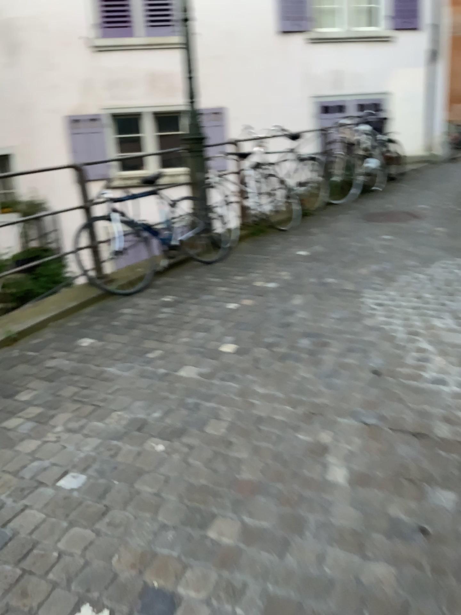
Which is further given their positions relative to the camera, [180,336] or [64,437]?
[180,336]

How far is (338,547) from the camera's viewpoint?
60.9 inches

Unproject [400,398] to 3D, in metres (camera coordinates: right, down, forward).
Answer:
(0.78, 0.45, 2.33)

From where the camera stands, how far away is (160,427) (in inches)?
88.0

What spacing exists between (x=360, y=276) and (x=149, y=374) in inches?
82.7

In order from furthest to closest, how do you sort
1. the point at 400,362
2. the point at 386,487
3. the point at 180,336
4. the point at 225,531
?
the point at 180,336 → the point at 400,362 → the point at 386,487 → the point at 225,531

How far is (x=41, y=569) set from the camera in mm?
1542

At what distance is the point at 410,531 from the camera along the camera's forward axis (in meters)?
1.59

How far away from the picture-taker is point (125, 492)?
6.06 ft

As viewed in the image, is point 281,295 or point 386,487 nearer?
point 386,487

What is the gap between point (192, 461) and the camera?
200 centimetres

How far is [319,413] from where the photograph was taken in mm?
2275

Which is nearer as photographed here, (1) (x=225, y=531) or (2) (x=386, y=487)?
(1) (x=225, y=531)

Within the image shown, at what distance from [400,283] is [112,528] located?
2.87 metres

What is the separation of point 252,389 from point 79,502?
99 cm

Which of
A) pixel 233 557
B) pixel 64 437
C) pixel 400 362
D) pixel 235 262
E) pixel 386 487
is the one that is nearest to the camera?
pixel 233 557

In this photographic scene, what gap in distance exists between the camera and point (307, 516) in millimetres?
1678

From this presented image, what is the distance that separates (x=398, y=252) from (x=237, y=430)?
304cm

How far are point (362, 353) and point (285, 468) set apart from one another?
108 centimetres

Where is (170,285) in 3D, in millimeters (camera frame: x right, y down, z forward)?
(-491, -124, 4266)

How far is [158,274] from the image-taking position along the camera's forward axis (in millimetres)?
4633

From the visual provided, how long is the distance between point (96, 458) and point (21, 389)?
0.84 meters

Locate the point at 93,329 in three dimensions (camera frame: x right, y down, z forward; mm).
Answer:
(-908, 190, 3428)
